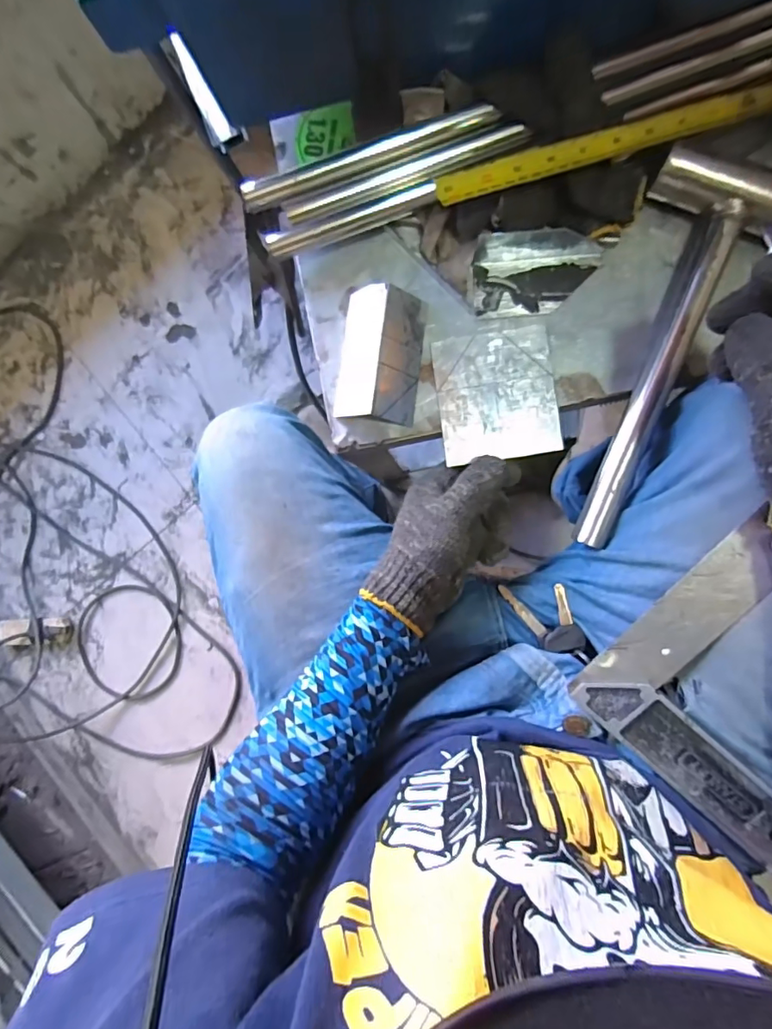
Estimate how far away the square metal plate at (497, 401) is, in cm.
40.8
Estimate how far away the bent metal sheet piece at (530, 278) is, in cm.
40.2
